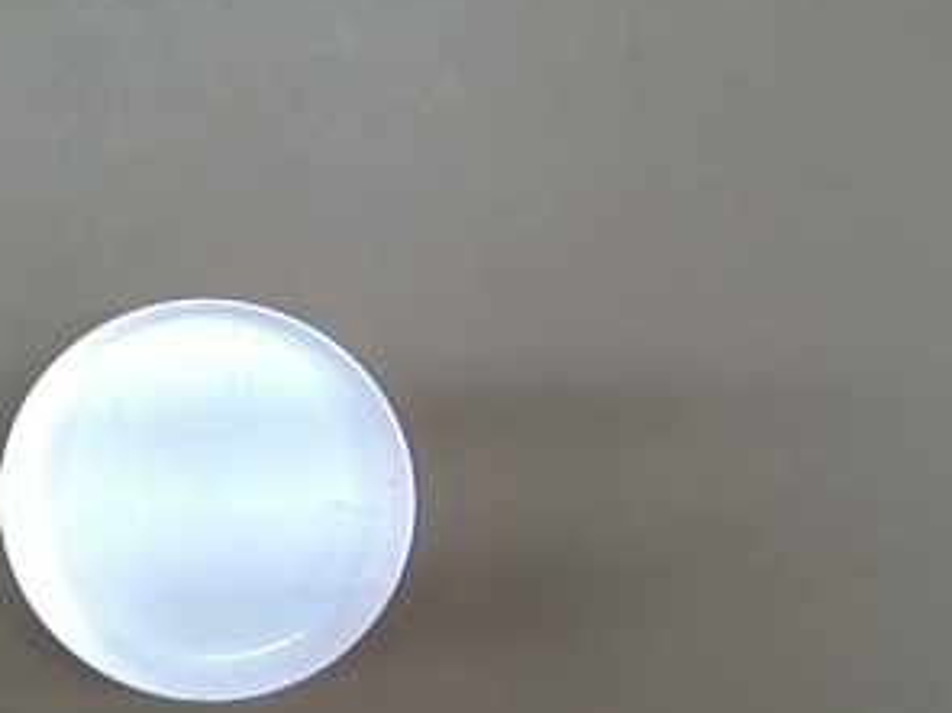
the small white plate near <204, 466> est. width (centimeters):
19
